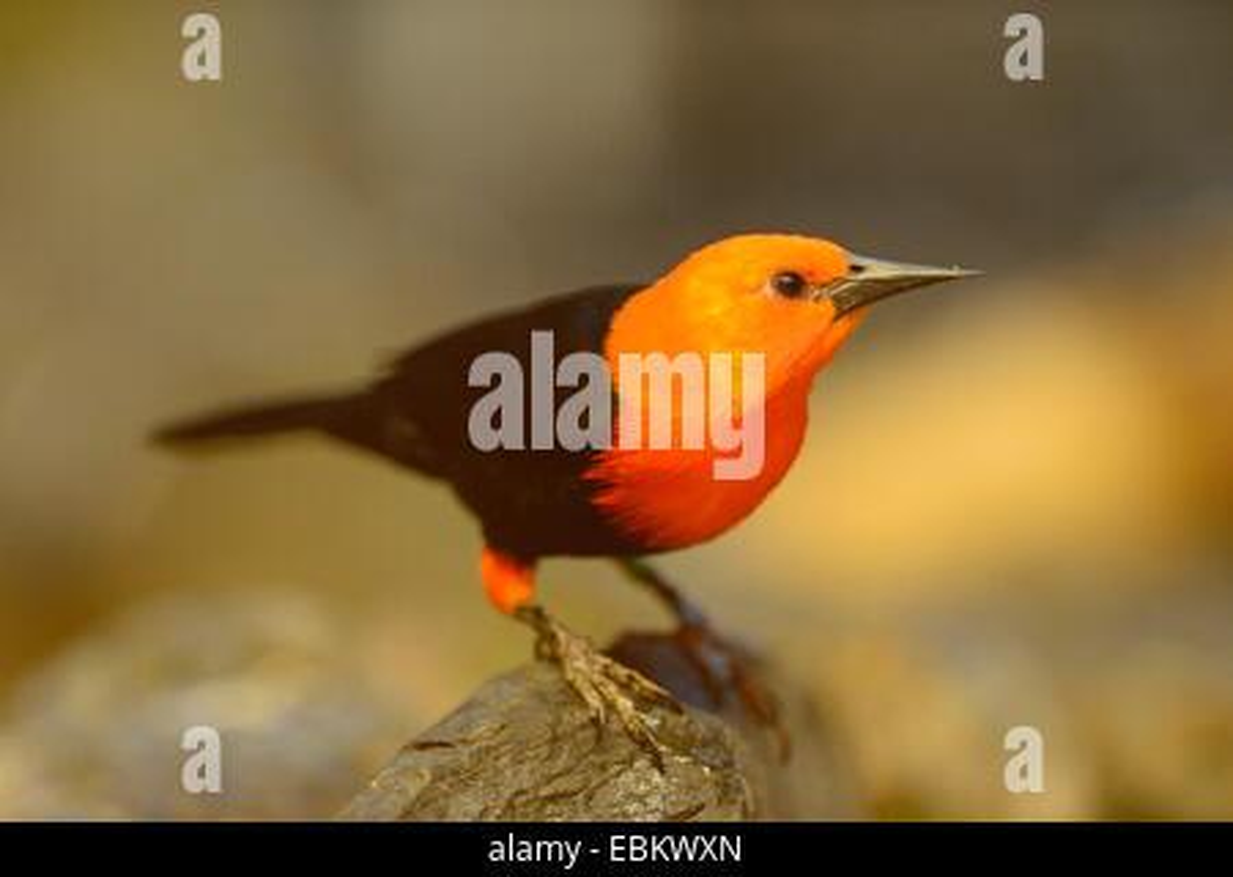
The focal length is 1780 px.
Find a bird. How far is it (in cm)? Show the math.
Location: (615, 480)
Endpoints: (179, 448), (976, 275)
Size in the image = √((976 - 179)² + (448 - 275)²) = 816 px
True size ≈ 21.0 cm
Depth = focal length · true size / size in the image = 1780 · 21.0 / 816 = 45.8 cm
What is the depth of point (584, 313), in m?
0.468
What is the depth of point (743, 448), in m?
0.448
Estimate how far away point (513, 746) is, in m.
0.441
